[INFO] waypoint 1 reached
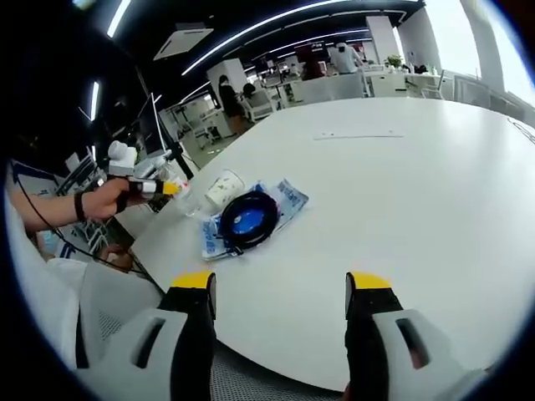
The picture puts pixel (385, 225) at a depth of 229 mm.
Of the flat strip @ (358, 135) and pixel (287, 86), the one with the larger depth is pixel (287, 86).
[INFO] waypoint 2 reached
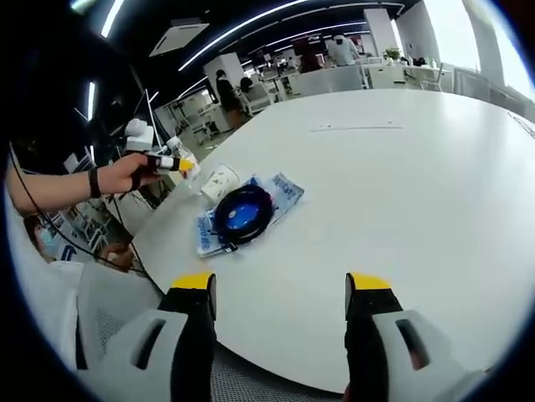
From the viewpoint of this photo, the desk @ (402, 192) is 240 mm away.
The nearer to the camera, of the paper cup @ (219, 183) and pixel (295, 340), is pixel (295, 340).
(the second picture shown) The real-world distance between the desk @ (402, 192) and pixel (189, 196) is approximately 536 mm.
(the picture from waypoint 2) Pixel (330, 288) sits 183 mm from the camera.
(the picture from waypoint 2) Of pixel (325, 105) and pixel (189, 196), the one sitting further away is pixel (325, 105).
